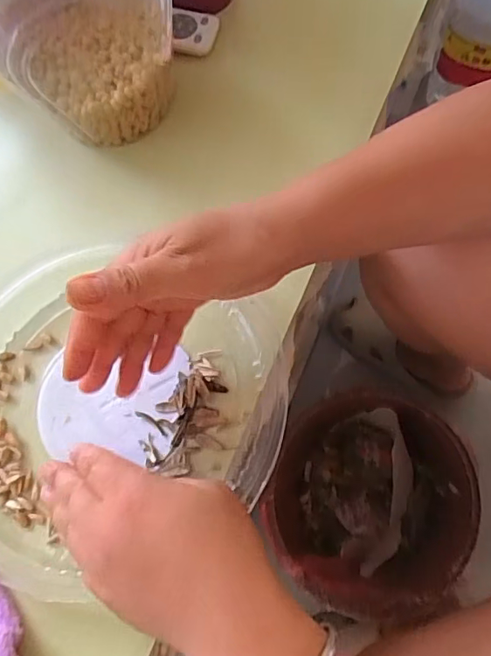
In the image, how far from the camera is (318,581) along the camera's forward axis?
0.522 metres

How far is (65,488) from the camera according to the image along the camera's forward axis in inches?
12.17

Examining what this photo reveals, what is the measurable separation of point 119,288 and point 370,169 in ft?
0.505

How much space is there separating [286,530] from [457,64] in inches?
32.07

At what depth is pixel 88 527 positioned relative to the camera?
0.275 m

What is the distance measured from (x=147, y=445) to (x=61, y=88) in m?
0.284

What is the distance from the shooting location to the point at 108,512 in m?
0.268

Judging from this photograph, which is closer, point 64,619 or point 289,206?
point 289,206

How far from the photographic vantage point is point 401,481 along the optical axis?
599 millimetres

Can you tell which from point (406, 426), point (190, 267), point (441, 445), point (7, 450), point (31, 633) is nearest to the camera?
point (190, 267)

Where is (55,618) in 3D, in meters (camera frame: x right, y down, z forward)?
(-0.112, 0.177, 0.328)

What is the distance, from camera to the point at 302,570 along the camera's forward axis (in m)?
0.533

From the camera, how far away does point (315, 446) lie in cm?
67.3

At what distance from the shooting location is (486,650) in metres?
0.342

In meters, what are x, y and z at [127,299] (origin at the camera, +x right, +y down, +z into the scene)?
(-0.055, -0.014, 0.250)

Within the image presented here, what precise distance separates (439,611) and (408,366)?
36.0 centimetres

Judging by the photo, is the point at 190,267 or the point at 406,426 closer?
the point at 190,267

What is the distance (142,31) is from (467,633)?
0.542 metres

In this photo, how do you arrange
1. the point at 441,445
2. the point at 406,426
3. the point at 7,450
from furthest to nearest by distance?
the point at 406,426 → the point at 441,445 → the point at 7,450

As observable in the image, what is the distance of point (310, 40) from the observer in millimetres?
458

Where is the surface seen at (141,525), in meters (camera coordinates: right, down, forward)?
(-0.048, 0.095, 0.254)

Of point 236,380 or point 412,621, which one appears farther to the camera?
point 412,621

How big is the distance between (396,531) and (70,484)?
0.428 meters
